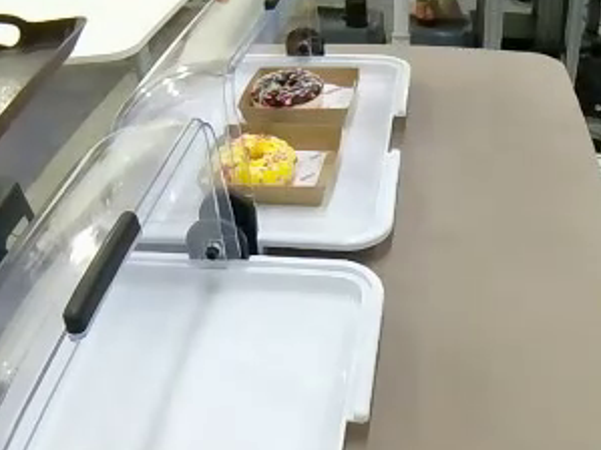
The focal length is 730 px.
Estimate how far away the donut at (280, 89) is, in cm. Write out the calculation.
Real span ≈ 8.8 cm
Opposite edges: (254, 88), (322, 88)
Span in the image = 322 - 254 = 68 px
Depth = focal length × real span / span in the image = 730 × 8.8 / 68 = 94.5 cm
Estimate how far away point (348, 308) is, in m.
0.635
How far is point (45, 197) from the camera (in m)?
2.268
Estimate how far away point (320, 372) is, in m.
0.584
